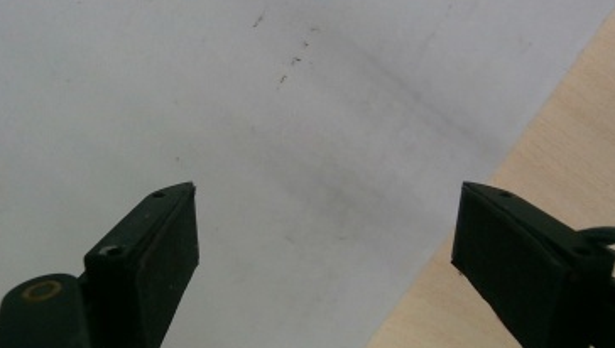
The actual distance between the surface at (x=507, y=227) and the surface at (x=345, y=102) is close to 0.119m.
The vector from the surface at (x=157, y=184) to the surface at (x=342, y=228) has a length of 0.100m.
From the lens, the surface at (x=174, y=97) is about 0.188m away.
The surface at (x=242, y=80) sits 0.188m from the camera.
